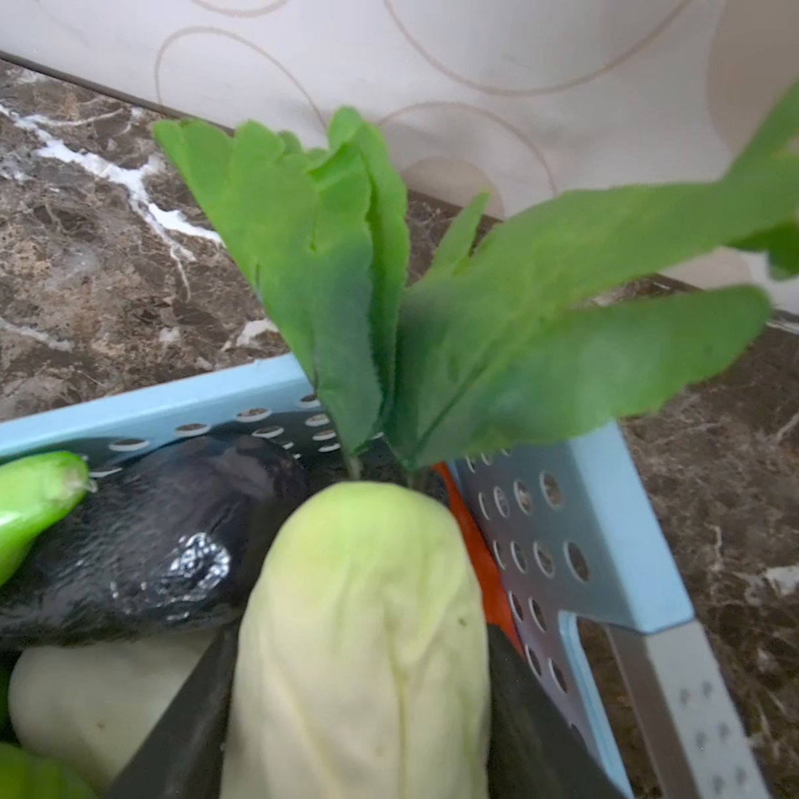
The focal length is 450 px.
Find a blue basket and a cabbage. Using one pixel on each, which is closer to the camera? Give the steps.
Blue basket: at (558, 503), depth ≈ 10.3 cm
Cabbage: at (358, 717), depth ≈ 6.1 cm
Depths: 6.1 < 10.3
Closer: cabbage
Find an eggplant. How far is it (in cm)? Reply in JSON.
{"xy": [150, 561], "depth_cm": 9.5}
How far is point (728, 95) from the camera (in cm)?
14.2
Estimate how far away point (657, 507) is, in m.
0.167
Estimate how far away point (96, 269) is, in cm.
19.8
